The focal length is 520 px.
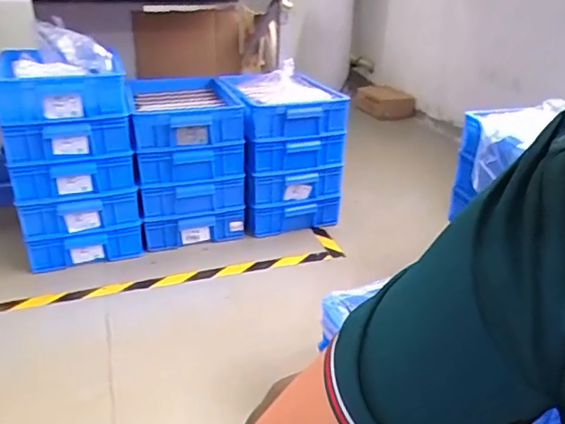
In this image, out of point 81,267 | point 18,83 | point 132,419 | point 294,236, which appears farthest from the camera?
point 294,236

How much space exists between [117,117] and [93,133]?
0.226 ft

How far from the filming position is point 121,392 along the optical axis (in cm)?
99.0

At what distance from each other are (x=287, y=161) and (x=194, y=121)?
0.964 feet

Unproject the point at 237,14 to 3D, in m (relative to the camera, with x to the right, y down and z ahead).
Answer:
(-0.182, -0.799, 2.098)

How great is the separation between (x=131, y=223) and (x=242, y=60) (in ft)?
3.404

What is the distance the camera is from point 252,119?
1.393 metres

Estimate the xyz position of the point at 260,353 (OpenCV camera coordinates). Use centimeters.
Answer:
(-5.0, 31.8, 116.1)

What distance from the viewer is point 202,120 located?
53.16 inches

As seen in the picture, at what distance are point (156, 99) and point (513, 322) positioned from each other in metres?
1.374

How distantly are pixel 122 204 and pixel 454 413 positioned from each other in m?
1.210

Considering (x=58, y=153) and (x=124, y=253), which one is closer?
(x=58, y=153)

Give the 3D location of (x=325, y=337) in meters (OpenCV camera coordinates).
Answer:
(0.084, 0.244, 1.006)

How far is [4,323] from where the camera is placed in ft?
4.049

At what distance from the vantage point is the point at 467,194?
134.4 centimetres

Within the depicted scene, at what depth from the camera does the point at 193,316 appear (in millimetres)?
1249

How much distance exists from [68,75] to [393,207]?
1.487 m

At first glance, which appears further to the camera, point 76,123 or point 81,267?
point 81,267

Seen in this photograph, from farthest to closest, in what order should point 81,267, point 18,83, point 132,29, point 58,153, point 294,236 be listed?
point 132,29
point 294,236
point 81,267
point 58,153
point 18,83

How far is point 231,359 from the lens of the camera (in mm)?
1153

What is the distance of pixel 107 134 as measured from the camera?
1.269 meters

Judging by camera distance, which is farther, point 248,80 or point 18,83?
point 248,80

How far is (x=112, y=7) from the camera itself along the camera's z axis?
64.17 inches
